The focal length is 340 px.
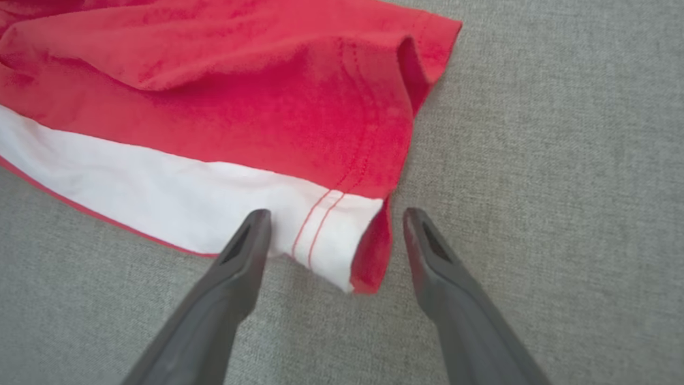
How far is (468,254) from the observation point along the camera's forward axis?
0.114 m

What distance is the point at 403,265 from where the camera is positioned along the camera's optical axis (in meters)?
0.118

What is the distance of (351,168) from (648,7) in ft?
0.458

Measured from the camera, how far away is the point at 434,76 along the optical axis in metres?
0.130

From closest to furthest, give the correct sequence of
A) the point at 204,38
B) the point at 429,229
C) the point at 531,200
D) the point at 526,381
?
1. the point at 526,381
2. the point at 429,229
3. the point at 531,200
4. the point at 204,38

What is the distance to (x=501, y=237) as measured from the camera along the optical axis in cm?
11.3

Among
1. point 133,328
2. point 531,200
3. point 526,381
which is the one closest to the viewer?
point 526,381

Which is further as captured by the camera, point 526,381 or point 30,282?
point 30,282

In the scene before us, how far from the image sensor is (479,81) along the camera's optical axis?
131mm

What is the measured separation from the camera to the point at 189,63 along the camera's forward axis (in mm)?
157

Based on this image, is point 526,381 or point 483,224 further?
point 483,224

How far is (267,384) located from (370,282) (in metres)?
0.054

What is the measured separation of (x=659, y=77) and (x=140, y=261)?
8.57 inches

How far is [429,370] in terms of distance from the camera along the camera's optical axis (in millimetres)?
108

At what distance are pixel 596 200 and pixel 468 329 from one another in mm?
77

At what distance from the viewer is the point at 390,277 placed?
0.386 ft

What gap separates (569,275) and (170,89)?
17.5cm

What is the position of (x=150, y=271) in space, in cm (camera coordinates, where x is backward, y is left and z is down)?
(-14.1, 8.0, 3.3)

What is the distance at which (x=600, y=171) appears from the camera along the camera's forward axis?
0.112 metres

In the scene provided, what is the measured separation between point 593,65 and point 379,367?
0.448 ft

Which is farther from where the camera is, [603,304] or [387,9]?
[387,9]

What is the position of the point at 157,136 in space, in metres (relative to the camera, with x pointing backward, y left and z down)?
(-0.157, 0.087, -0.026)

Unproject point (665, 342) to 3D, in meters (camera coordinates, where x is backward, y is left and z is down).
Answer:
(-0.096, -0.098, 0.045)
